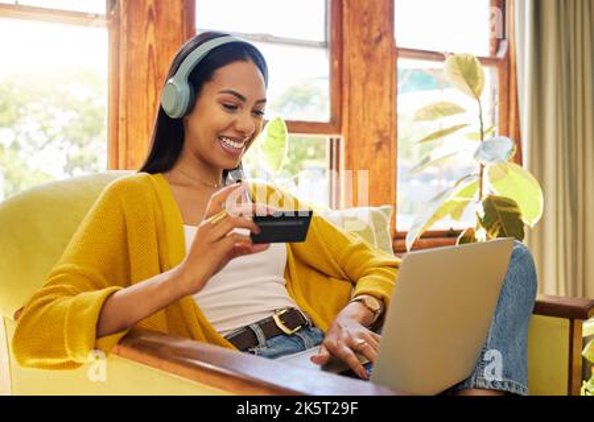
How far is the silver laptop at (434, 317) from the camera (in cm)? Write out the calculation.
Endpoints: (460, 245), (416, 394)
Actual size ≈ 21.4 cm
Size in pixels = √((460 - 416)² + (394 - 245)²) = 155 px
Focal length ≈ 720 px
Distance from the camera = focal length · actual size / size in pixels = 720 · 21.4 / 155 = 99.4 cm
